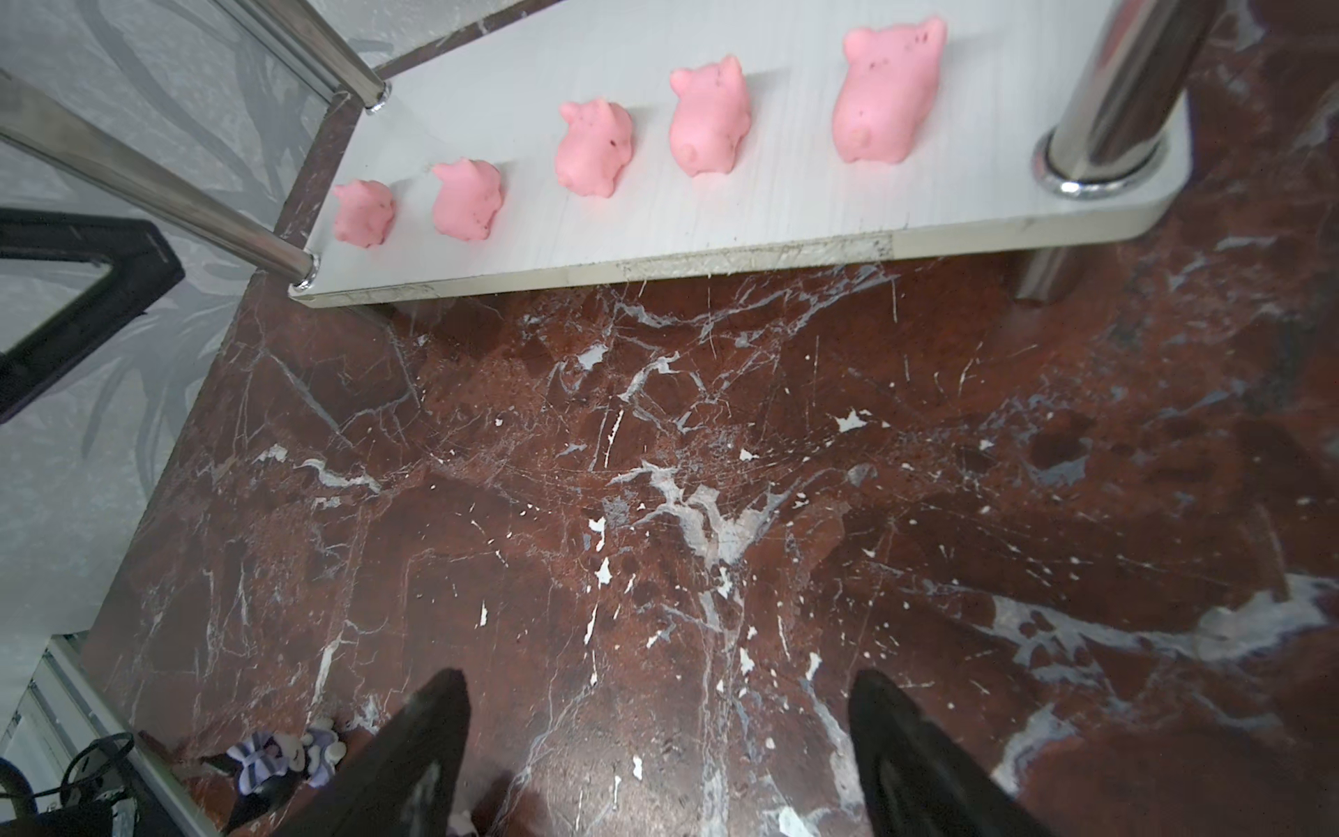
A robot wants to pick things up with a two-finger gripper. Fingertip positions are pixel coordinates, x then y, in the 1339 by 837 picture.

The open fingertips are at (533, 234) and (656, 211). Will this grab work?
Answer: No

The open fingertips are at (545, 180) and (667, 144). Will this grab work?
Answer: Yes

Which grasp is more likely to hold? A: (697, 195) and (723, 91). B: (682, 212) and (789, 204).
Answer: A

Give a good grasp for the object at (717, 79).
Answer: [[657, 176], [780, 99]]

